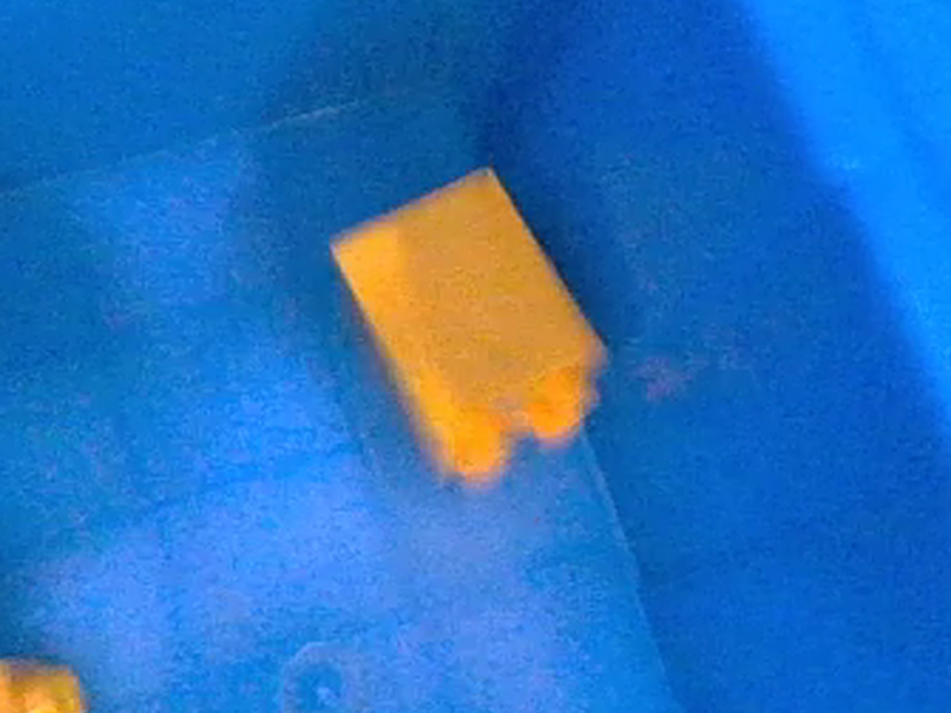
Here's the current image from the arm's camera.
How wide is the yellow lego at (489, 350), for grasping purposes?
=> 3.3 centimeters wide.
